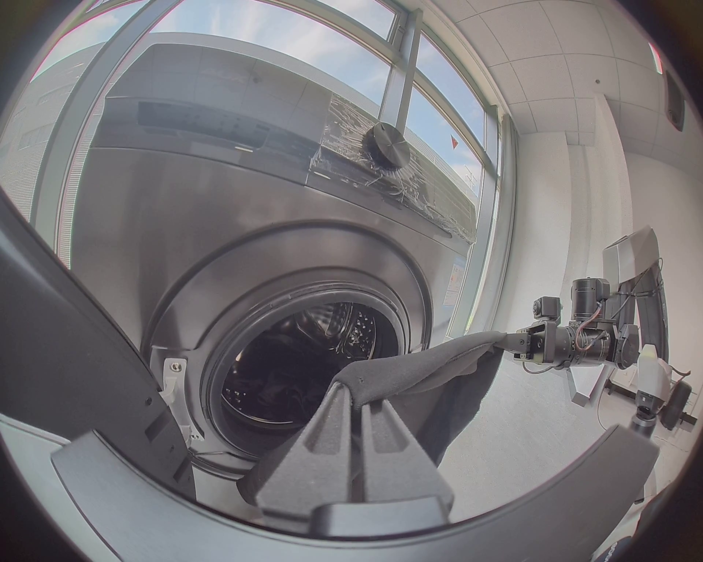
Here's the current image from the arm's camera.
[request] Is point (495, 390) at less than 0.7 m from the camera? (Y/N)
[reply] N.
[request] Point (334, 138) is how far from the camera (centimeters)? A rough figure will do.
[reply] 16 cm.
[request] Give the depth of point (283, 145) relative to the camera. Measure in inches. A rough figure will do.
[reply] 6 in.
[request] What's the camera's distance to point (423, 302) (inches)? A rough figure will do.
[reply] 13 in.
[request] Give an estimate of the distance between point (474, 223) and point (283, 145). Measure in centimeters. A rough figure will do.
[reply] 40 cm.
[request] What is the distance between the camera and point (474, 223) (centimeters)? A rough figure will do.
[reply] 37 cm.
